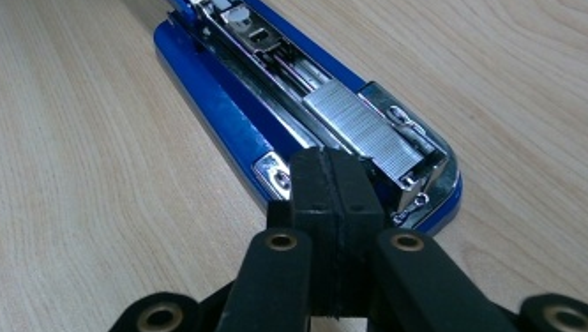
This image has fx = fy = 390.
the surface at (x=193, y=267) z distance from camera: 12.3 centimeters
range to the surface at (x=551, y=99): 14.5 centimeters
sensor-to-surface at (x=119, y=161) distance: 14.3 centimeters
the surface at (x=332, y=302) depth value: 7.7 centimeters
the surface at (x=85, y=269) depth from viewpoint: 12.4 centimeters
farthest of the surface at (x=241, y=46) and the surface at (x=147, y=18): the surface at (x=147, y=18)
